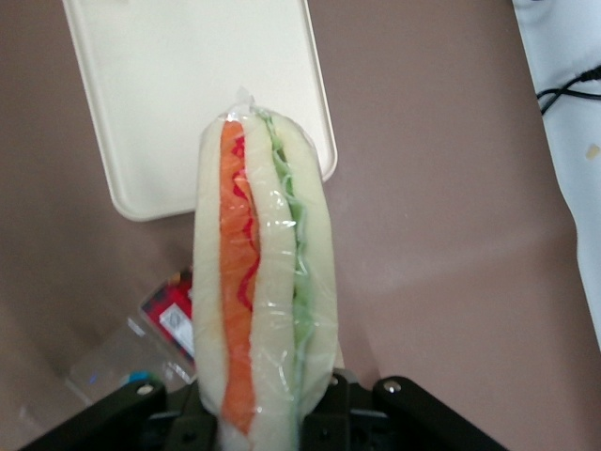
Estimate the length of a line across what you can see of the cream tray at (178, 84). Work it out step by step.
Actual size ≈ 27.0 cm
Edges: (91, 113), (319, 66)
Size in the image = √((319 - 91)² + (113 - 66)²) = 233 px
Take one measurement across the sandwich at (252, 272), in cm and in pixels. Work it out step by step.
Actual size ≈ 4.5 cm
Edges: (192, 277), (333, 267)
Size in the image = √((333 - 192)² + (277 - 267)²) = 141 px
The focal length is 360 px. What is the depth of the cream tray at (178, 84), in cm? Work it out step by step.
Distance from the camera = focal length · actual size / size in the image = 360 · 27.0 / 233 = 41.7 cm
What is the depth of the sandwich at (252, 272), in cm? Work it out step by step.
Distance from the camera = focal length · actual size / size in the image = 360 · 4.5 / 141 = 11.5 cm
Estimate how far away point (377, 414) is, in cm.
10.0
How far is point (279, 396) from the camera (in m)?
0.093
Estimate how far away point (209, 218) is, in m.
0.116
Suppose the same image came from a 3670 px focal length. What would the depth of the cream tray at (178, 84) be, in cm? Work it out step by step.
Distance from the camera = focal length · actual size / size in the image = 3670 · 27.0 / 233 = 425.3 cm
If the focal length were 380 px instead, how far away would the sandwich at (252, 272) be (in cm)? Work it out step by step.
Distance from the camera = focal length · actual size / size in the image = 380 · 4.5 / 141 = 12.1 cm
